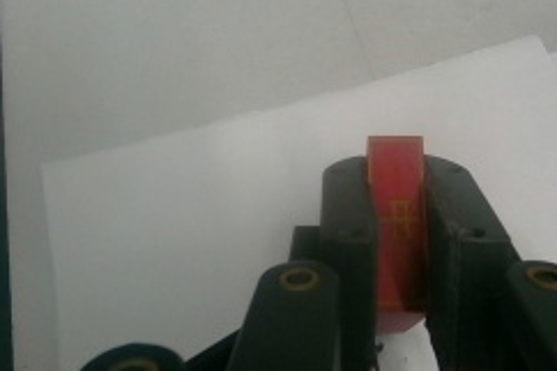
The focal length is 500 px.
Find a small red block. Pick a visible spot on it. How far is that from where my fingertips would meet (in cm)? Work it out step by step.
Where the fingertips would meet: at (386, 201), depth ≈ 11.2 cm
Small red block: at (394, 213), depth ≈ 9.5 cm
Forward = object depth - fingertip depth = 9.5 - 11.2 = -1.7 cm
Right of the fingertips ≈ 0.0 cm
Down from the fingertips ≈ 0.1 cm
Straight-line distance = √(forward² + right² + down²) = √((-1.7)² + 0.0² + 0.1²) = 1.7 cm
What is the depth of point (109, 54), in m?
0.154
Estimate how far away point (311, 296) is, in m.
0.068
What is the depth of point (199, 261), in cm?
12.9
